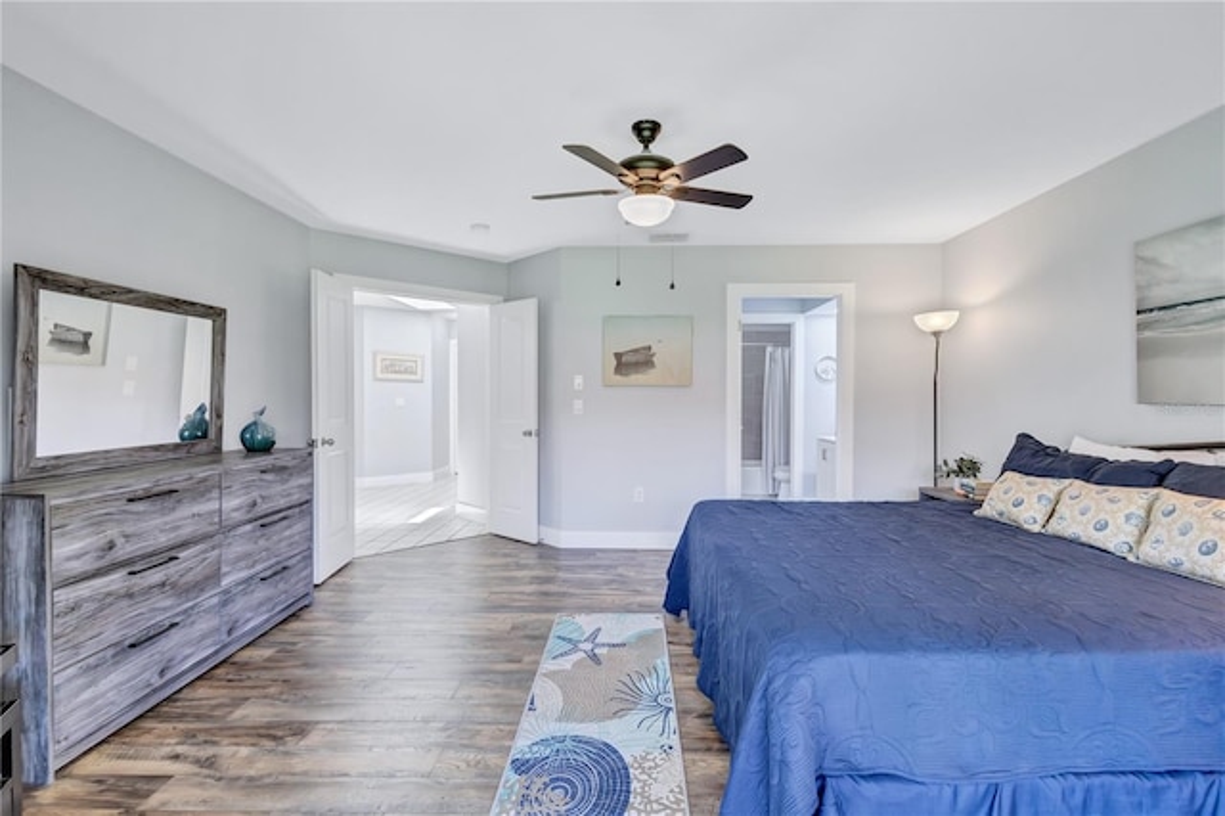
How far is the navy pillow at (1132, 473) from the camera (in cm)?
221.1
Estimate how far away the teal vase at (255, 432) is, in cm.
307.2
